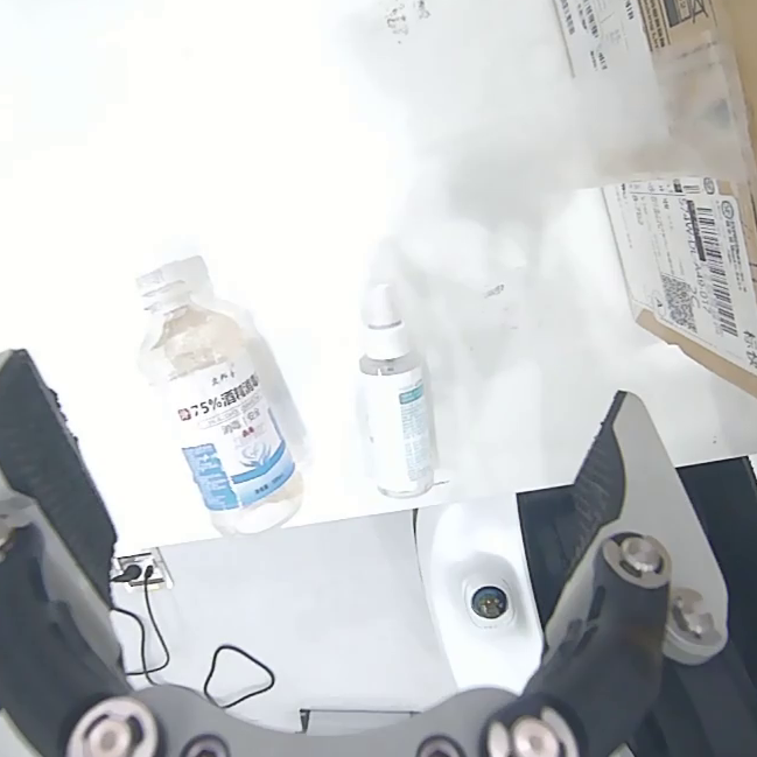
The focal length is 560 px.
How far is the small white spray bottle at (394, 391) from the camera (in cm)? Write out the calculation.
Actual size ≈ 13.8 cm
Edge pixels: (382, 283), (407, 496)
Size in the image = √((407 − 382)² + (496 − 283)²) = 214 px
Depth = focal length × actual size ÷ size in the image = 560 × 13.8 ÷ 214 = 36.1 cm
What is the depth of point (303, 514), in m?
0.422
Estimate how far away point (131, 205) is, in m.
0.357
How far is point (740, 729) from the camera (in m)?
0.070
